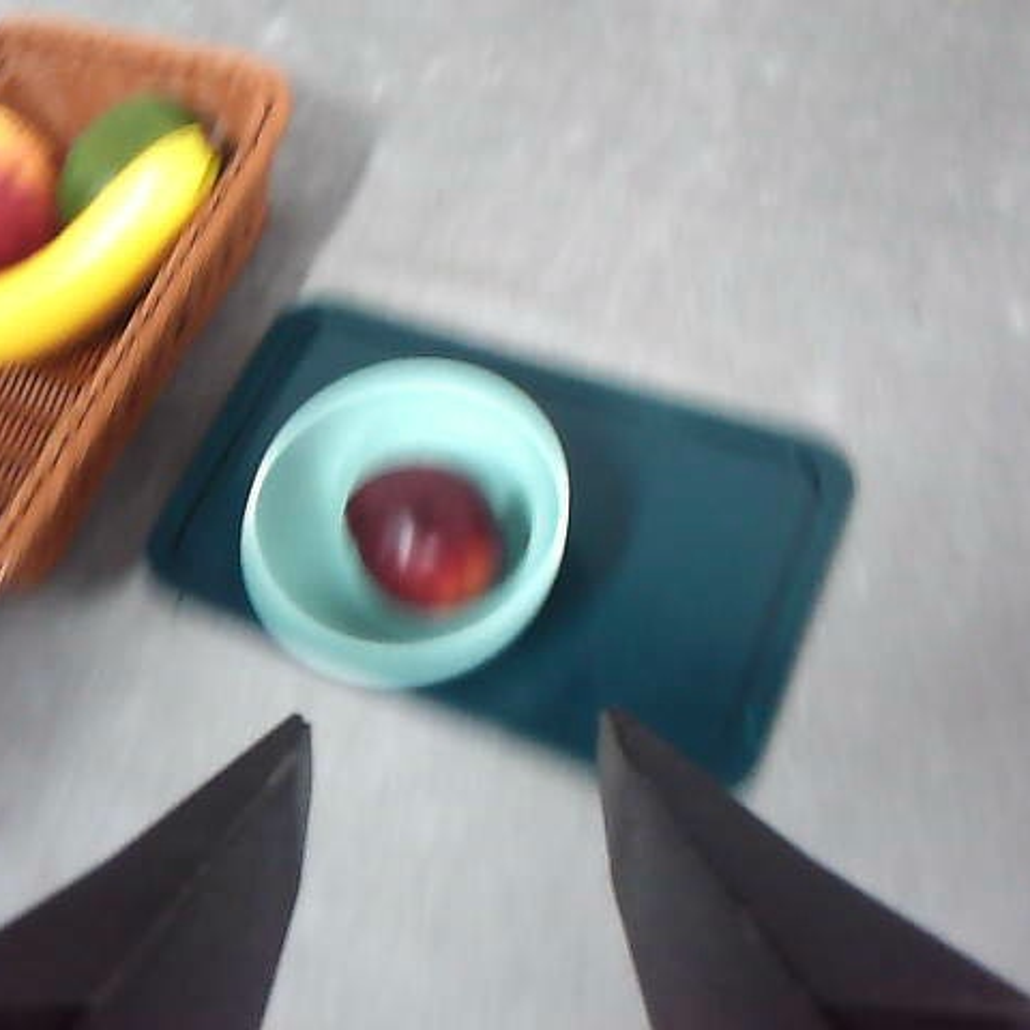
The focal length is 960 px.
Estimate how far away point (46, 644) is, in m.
0.42
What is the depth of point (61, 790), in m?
0.39
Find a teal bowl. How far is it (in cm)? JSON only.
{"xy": [413, 408], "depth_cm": 37.8}
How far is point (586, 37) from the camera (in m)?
0.51
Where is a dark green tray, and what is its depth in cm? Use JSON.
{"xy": [707, 516], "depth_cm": 38.9}
